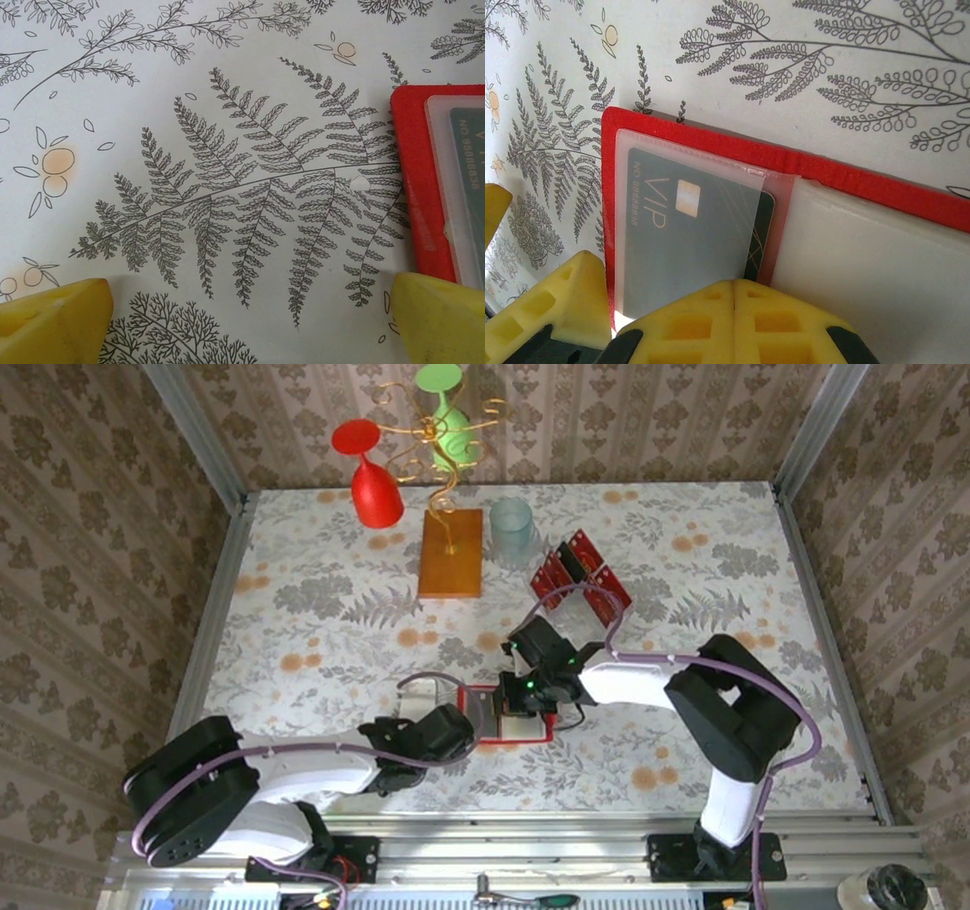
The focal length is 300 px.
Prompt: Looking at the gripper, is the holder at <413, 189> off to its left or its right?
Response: right

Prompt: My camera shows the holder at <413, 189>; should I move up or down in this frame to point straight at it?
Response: up

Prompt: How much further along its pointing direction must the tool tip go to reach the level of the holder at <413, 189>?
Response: 0.9 in

